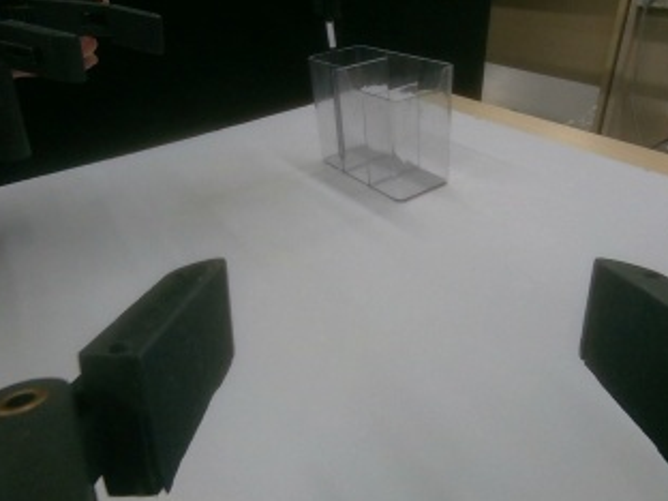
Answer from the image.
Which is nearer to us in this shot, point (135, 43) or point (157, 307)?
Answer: Point (157, 307)
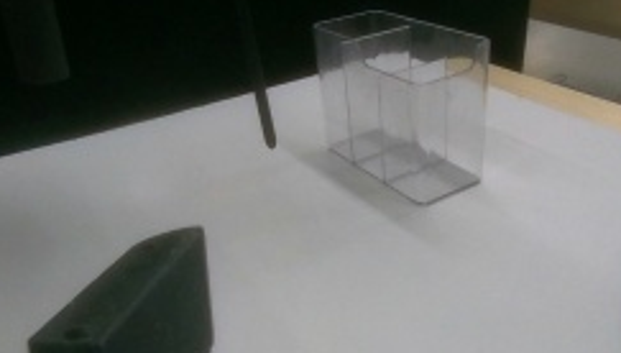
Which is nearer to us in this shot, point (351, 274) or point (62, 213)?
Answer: Point (351, 274)
